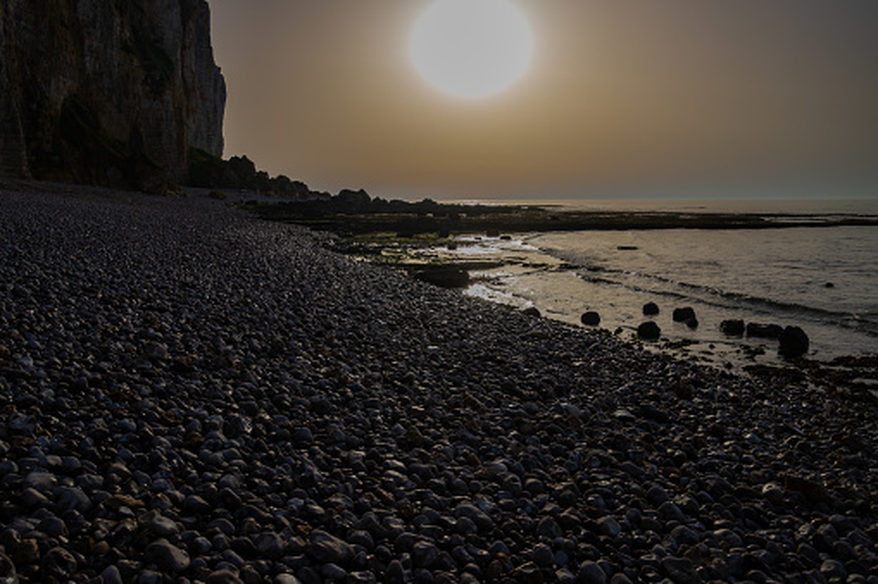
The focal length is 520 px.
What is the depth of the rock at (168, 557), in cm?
403.5
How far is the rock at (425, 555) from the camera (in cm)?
468.8
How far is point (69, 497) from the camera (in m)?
4.395
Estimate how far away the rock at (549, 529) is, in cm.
533.2
